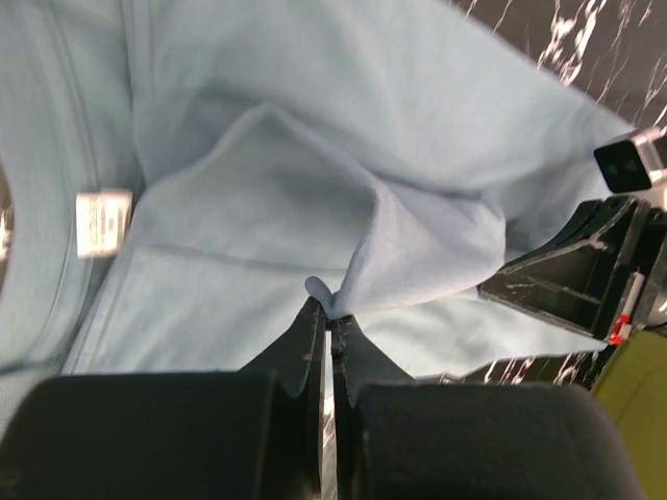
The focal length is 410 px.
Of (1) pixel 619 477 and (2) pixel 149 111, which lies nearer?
(1) pixel 619 477

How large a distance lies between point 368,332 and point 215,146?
162 millimetres

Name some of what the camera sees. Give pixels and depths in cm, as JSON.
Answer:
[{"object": "small white neck label", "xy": [102, 222], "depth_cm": 16.5}]

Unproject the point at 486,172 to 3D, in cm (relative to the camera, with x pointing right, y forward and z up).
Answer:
(11.0, 29.4, 5.9)

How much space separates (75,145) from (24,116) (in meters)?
0.02

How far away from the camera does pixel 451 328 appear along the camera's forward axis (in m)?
0.34

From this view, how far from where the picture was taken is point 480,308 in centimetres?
35.6

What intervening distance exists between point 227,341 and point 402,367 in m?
0.15

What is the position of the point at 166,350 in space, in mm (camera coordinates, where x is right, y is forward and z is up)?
(-84, 202, -48)

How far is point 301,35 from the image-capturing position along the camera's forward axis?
184 millimetres

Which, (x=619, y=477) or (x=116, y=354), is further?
(x=116, y=354)

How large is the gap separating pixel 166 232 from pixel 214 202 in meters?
0.03

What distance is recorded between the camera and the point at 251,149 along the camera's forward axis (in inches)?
7.48

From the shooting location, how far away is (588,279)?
284 mm

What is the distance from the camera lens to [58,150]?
0.494 ft

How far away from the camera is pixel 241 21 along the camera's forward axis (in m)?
0.17

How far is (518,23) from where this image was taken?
0.26 meters
